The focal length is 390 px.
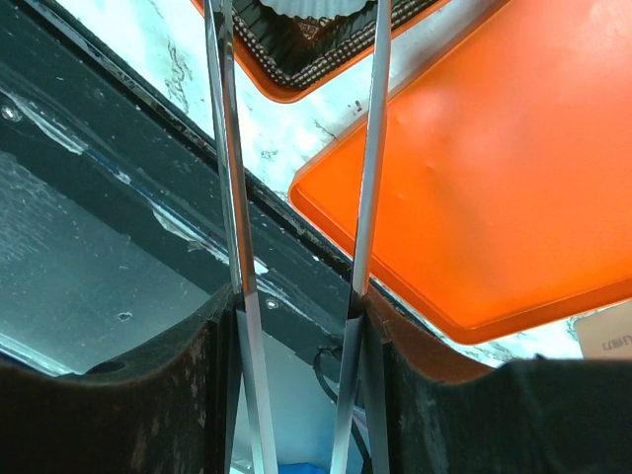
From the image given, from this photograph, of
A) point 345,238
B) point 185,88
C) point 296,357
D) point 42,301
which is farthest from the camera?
point 42,301

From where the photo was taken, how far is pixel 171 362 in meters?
0.075

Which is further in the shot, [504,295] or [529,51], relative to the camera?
[504,295]

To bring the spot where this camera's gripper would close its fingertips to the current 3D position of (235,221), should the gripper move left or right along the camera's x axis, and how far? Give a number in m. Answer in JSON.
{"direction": "left", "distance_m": 0.020}

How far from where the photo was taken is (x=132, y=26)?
0.210 meters

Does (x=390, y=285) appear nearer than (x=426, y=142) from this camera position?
No

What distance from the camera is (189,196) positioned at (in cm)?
28.6

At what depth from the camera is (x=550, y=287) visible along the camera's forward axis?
273 millimetres

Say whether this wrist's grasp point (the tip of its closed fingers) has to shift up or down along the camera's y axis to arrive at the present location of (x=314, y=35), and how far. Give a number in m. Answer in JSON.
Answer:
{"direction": "up", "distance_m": 0.111}

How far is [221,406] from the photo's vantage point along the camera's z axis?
10.6cm

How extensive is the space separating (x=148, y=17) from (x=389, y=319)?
20.5 centimetres

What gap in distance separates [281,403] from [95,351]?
0.858ft

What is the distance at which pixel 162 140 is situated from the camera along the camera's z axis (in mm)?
259

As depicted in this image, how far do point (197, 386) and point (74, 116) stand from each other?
0.250 m

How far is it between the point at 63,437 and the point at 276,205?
24.2 cm

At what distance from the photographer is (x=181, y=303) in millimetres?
391

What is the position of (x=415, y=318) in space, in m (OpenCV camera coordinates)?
(0.081, 0.066, 0.326)

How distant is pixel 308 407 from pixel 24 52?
1.488 ft

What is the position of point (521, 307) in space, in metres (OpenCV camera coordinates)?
(0.154, 0.052, 0.293)

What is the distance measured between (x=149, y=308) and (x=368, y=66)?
33.8cm

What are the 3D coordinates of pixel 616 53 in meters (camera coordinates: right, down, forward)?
(0.132, -0.083, 0.170)

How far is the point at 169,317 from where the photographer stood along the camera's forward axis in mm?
416

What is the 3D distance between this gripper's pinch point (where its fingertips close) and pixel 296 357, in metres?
0.288

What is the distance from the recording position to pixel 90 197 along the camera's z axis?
30.9cm

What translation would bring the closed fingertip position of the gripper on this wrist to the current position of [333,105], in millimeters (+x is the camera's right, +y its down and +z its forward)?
(14, -95, 68)

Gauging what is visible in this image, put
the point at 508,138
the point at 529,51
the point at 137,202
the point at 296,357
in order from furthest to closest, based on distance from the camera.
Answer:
the point at 296,357 > the point at 137,202 > the point at 508,138 > the point at 529,51

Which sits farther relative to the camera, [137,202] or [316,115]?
[137,202]
